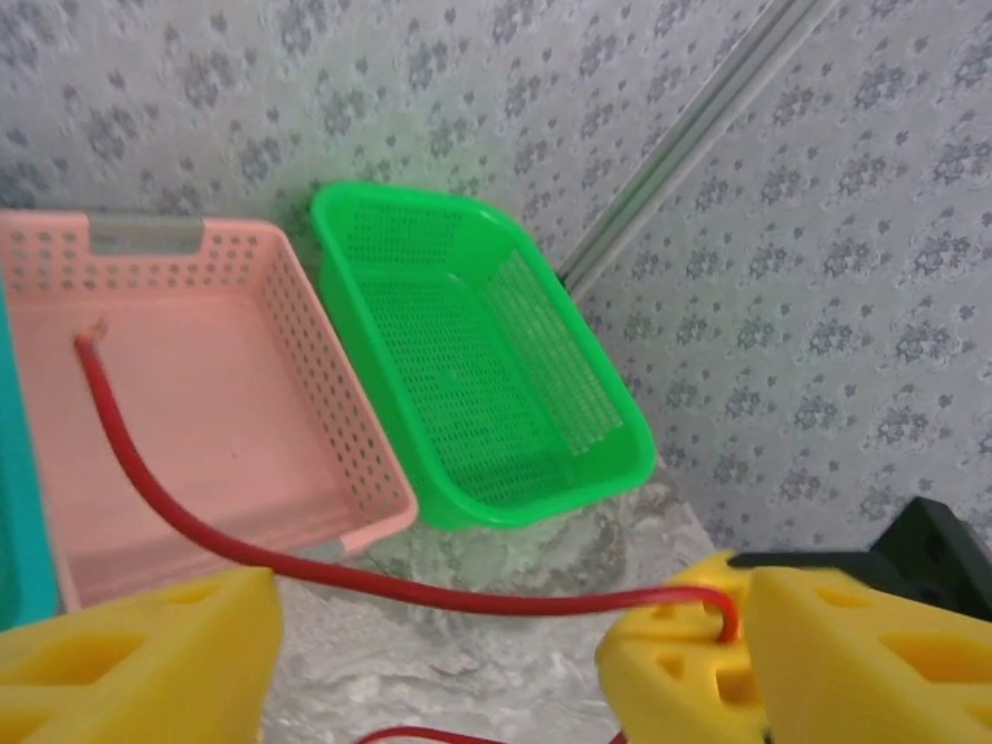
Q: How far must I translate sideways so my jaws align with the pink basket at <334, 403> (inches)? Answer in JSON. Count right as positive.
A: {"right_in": -5.6}
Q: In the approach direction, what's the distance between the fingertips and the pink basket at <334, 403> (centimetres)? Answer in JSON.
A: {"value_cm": 36.3}
